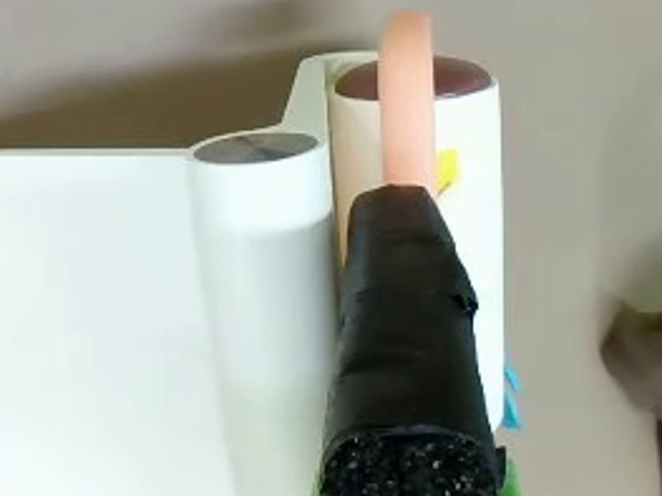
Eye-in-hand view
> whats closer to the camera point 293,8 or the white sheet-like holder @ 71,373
the white sheet-like holder @ 71,373
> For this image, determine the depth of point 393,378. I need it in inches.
4.4 inches
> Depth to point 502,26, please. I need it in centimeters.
29.7 centimeters
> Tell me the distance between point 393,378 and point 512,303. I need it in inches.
8.9 inches
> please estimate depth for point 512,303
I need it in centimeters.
33.0 centimeters
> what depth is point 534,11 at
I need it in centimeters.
30.4 centimeters
